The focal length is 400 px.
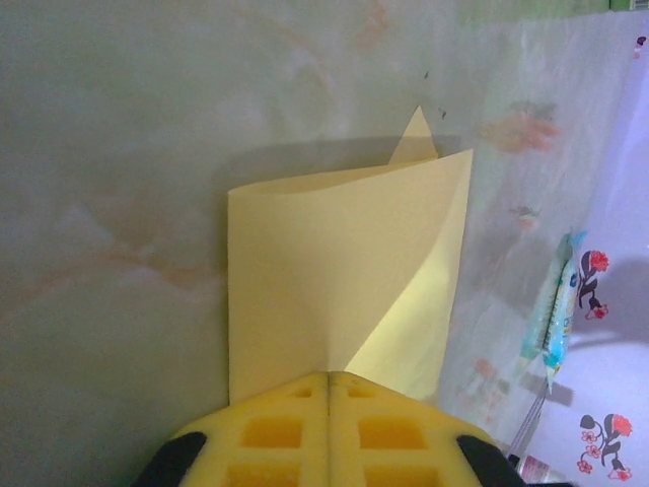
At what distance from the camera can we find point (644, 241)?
1.782 ft

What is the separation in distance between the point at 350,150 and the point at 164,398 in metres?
0.06

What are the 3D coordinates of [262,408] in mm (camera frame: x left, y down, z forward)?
(11, 30, 73)

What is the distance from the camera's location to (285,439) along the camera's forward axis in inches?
2.83

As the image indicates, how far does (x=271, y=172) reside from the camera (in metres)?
0.07

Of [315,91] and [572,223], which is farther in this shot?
[572,223]

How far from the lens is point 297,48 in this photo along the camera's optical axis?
68 mm

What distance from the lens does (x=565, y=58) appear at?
0.721 ft

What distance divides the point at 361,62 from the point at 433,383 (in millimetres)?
134

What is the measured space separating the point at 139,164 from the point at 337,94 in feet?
0.14

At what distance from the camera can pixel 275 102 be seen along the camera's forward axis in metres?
0.07

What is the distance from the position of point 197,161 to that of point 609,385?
0.73m

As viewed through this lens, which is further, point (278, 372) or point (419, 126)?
point (419, 126)

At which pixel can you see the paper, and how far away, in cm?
(346, 264), 9.4 cm

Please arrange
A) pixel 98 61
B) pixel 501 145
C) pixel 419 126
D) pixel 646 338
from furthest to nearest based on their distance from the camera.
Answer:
1. pixel 646 338
2. pixel 501 145
3. pixel 419 126
4. pixel 98 61

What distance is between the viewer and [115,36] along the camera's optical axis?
0.05 m

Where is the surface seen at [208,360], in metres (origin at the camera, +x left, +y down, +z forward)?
(0.020, 0.020, 0.069)

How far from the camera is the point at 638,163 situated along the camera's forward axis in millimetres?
539
